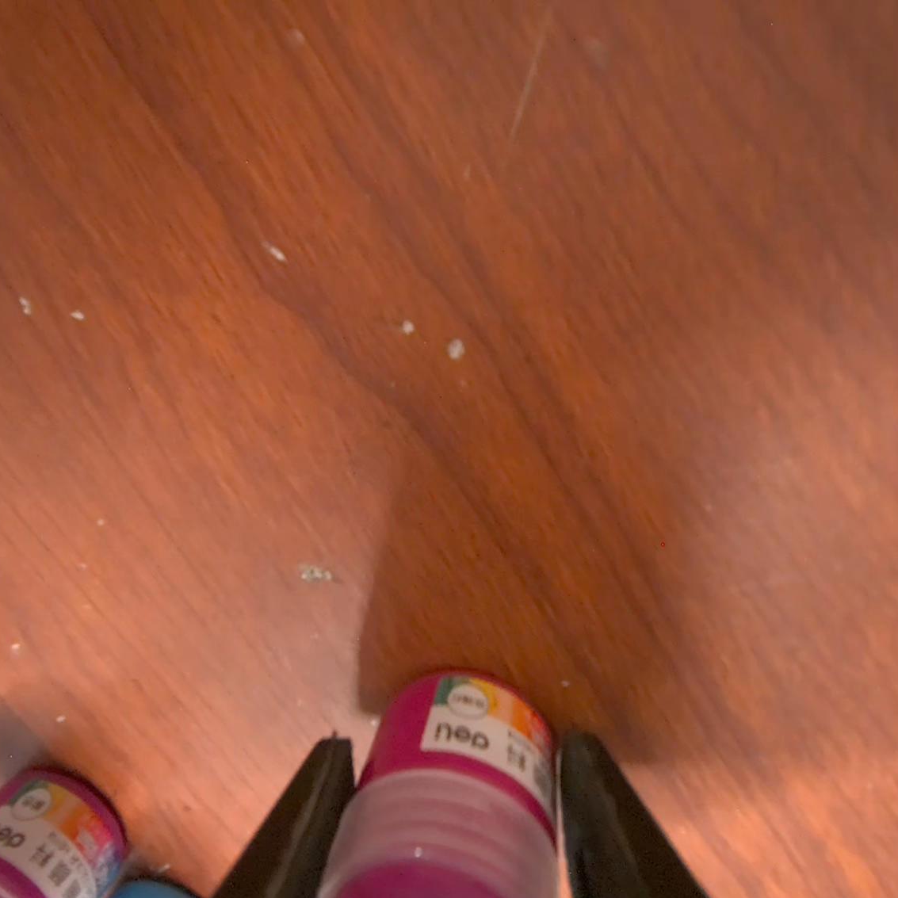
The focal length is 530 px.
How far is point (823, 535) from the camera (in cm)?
7.9
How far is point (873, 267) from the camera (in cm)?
6.8
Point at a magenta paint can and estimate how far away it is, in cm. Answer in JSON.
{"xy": [442, 857], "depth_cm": 7.2}
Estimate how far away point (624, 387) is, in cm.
7.7
